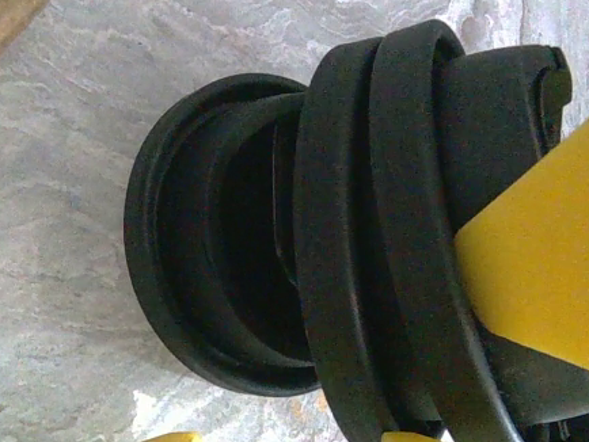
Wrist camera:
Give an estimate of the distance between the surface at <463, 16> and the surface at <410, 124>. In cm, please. about 18.5 cm
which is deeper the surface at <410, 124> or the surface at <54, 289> the surface at <54, 289>
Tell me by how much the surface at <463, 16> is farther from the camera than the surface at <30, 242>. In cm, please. about 12.6 cm
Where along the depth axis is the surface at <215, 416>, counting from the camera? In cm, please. about 13.4 cm
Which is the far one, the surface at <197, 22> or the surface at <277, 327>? the surface at <197, 22>
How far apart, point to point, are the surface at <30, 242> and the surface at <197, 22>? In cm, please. about 7.5 cm
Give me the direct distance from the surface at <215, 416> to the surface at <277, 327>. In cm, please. about 3.6 cm
